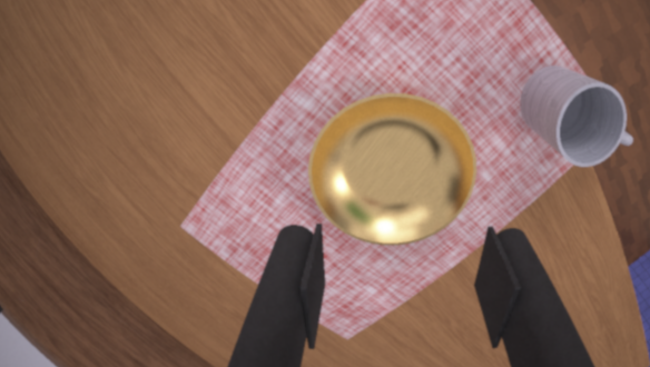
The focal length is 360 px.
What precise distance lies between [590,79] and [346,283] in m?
0.333

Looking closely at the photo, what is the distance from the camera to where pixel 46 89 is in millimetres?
351

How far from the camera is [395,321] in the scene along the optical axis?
44.1cm

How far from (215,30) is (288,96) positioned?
0.307ft

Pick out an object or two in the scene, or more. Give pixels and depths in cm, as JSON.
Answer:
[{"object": "mug", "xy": [581, 120], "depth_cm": 27.7}, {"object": "bowl", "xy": [392, 169], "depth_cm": 33.8}]

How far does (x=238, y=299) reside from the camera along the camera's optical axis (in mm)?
455

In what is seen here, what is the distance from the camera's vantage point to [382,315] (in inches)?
17.20

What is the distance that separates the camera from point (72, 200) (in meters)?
0.423

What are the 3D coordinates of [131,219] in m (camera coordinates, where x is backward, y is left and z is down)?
(-0.418, 0.249, 0.049)

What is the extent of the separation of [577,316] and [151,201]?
60.1 cm

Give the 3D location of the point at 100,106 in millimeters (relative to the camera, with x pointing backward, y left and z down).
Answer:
(-351, 258, -82)

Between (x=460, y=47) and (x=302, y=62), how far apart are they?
14.0 centimetres

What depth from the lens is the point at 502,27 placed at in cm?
26.6

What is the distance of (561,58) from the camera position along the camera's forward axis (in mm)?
268

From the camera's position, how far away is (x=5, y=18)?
313 millimetres
